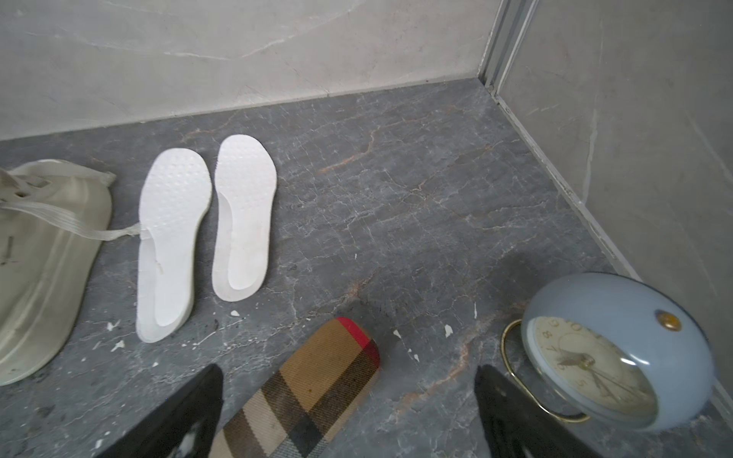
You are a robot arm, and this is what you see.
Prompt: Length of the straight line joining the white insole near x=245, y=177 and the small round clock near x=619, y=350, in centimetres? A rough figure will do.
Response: 38 centimetres

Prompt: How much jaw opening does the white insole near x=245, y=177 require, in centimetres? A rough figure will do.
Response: 6 centimetres

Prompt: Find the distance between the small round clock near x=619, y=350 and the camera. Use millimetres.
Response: 144 millimetres

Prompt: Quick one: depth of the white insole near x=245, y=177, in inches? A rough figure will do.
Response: 14 inches

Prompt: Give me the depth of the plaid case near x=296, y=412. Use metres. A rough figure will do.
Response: 0.18 metres

